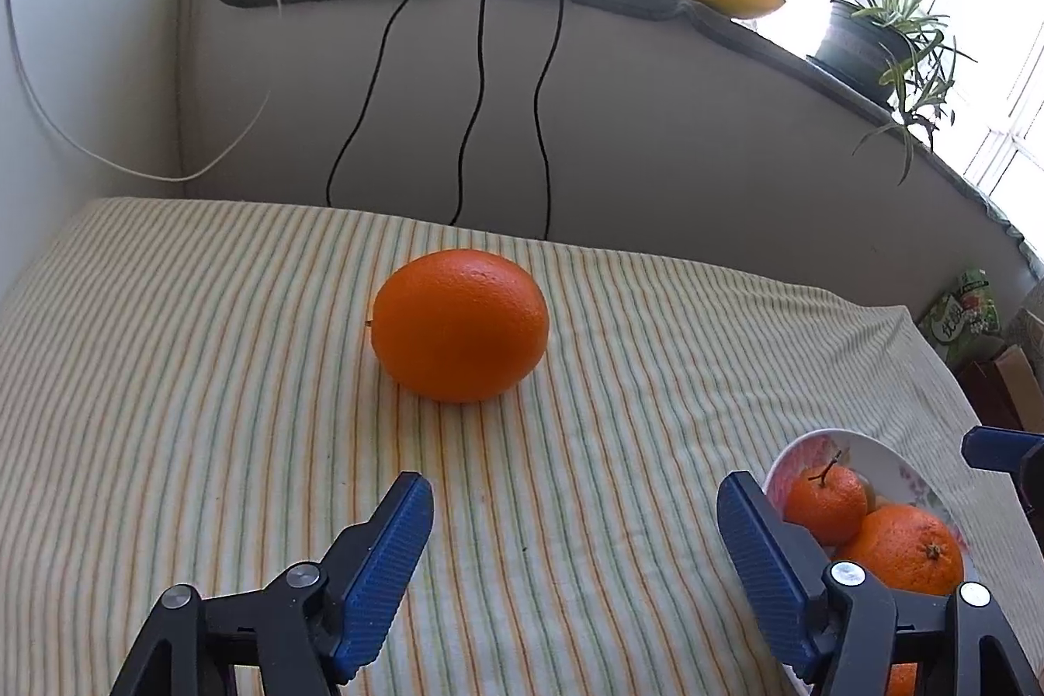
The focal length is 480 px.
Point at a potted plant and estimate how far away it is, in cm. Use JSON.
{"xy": [875, 58], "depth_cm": 41.4}
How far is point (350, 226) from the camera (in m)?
0.26
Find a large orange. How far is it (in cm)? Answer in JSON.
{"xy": [461, 321], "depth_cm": 17.3}
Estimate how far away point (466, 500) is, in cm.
17.8
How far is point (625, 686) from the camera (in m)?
0.14
